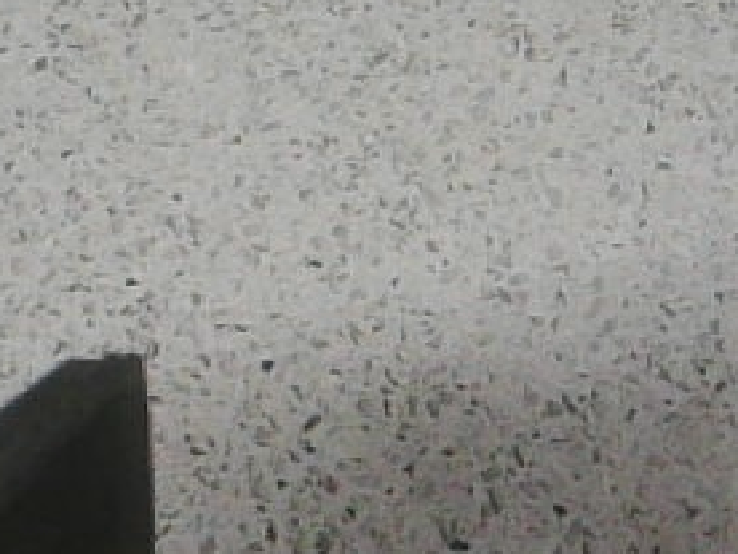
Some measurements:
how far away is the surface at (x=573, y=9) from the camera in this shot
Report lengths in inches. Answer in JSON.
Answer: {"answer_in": 10.0}
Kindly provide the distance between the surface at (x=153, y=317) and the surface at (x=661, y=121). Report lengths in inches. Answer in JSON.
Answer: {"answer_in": 4.0}
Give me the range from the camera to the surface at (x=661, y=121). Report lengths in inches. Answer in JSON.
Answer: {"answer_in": 9.6}
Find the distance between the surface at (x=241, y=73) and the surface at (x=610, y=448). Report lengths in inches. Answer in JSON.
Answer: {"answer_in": 4.0}
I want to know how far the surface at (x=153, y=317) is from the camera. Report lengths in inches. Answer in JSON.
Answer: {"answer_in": 9.7}
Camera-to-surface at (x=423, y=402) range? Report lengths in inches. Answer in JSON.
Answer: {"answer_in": 9.2}
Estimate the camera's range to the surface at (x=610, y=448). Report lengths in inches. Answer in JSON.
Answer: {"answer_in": 8.9}
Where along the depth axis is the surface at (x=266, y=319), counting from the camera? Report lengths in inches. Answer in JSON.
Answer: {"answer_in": 9.5}
